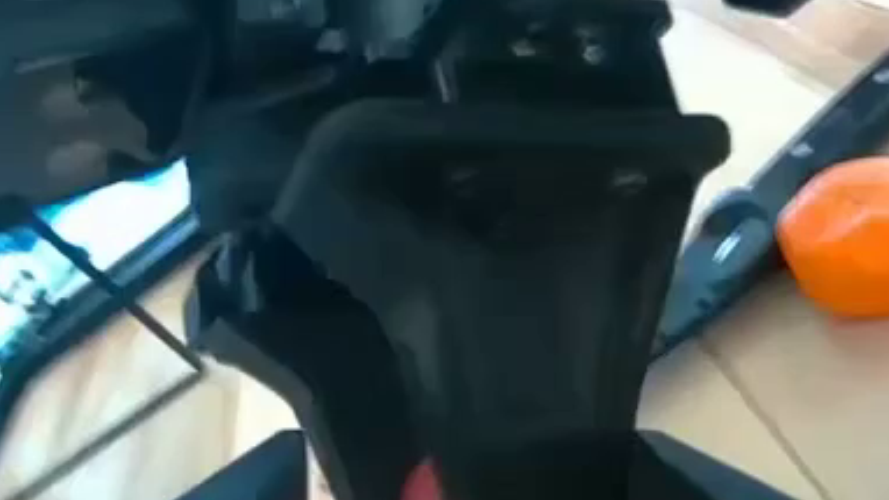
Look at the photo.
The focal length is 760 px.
How far are the gripper fingertips from the small orange near (873, 219) in inches? Leave out the unit.
Answer: 5.6
Relative to the hand, does the slim black-handled knife near (727, 256) fall on the left or right?
Answer: right
Robot self-check: advance 7 inches in gripper direction; still short of the slim black-handled knife near (727, 256)?
Answer: no
